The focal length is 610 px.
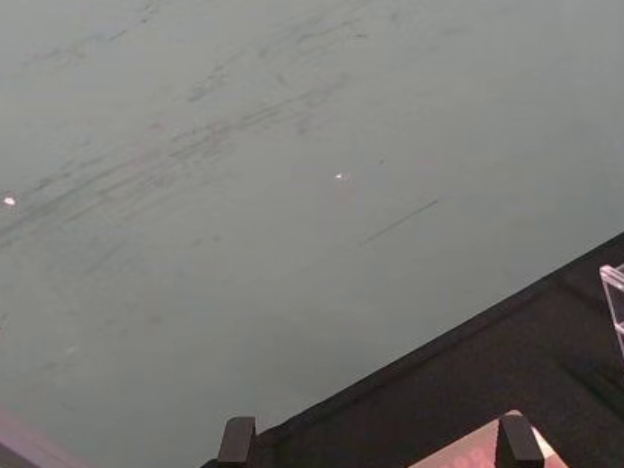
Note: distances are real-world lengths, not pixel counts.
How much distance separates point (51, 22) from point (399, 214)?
1.382 ft

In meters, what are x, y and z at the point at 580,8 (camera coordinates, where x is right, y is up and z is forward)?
(0.324, 0.272, 0.696)

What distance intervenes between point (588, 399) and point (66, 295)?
0.505 metres

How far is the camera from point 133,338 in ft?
2.196

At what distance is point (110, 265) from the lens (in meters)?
0.647

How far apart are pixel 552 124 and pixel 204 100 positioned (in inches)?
16.71

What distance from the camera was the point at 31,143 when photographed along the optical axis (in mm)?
606

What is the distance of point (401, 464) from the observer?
1.388 feet

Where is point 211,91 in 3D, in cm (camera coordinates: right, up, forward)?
(-10.4, 15.0, 63.1)

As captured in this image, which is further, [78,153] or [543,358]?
[78,153]

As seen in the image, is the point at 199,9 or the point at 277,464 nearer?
the point at 277,464

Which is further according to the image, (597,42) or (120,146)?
(597,42)

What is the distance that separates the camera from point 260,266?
686 millimetres

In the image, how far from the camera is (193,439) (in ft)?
2.337

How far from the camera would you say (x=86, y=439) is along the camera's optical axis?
0.681 meters

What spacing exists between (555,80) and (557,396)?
0.445m

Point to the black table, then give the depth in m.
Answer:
(522, 338), 0.473 m

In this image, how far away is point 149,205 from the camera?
64.3cm
